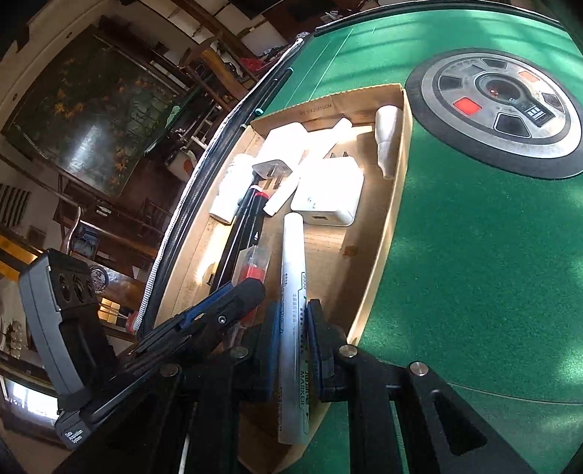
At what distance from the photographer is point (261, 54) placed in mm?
2229

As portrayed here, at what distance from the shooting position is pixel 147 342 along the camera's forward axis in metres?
0.129

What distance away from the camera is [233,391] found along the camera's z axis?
0.192 feet

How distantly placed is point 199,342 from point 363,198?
149mm

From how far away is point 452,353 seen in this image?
0.313ft

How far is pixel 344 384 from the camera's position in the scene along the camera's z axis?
65 millimetres

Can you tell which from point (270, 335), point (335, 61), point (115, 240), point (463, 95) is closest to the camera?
point (270, 335)

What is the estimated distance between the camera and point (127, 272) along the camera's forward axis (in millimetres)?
2451

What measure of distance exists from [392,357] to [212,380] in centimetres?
10.6

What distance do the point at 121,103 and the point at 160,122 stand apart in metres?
0.682

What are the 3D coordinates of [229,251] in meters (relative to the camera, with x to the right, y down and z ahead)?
(-0.061, 0.014, 0.221)

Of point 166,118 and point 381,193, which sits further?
point 166,118

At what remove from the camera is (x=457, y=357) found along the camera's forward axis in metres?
0.092

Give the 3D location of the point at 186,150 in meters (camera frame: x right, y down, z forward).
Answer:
(-1.091, -0.910, 2.109)

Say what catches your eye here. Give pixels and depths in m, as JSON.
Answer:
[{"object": "stiff white marker", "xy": [293, 316], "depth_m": 0.114}]

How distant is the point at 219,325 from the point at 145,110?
3.424 meters

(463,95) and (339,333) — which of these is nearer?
(339,333)

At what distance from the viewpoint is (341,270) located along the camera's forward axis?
158 millimetres
